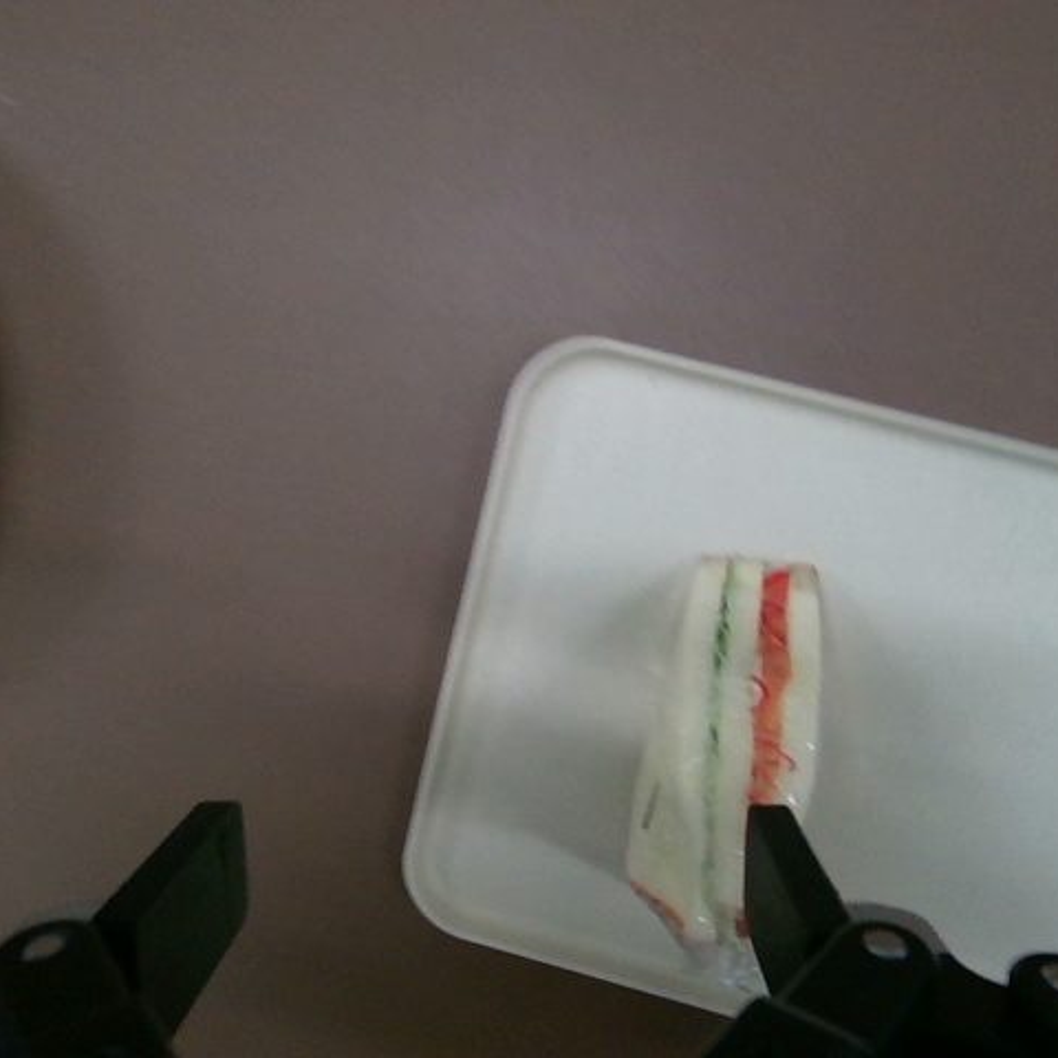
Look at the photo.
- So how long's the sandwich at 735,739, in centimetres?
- I'd say 14.7 centimetres.
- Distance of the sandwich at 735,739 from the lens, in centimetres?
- 30.3 centimetres from the camera.
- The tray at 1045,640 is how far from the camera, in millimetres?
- The tray at 1045,640 sits about 343 millimetres away.
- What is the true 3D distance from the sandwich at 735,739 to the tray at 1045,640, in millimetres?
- Straight line: 143 millimetres.
